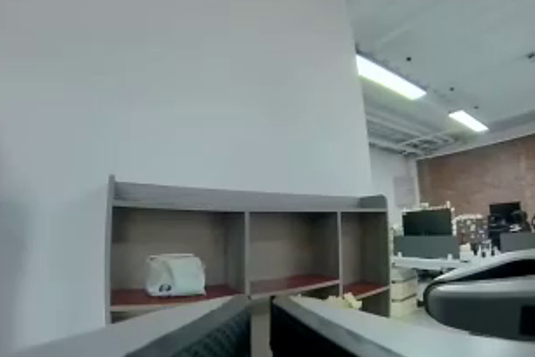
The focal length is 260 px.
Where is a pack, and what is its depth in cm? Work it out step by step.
Location: (168, 275)
Edge pixels: (145, 275), (205, 275)
Apparent span = 205 - 145 = 60 px
Physical span: about 13.6 cm
Distance = focal length * physical span / apparent span = 260 * 13.6 / 60 = 58.9 cm
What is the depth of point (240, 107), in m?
0.815
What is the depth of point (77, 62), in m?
0.599
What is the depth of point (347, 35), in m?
1.180
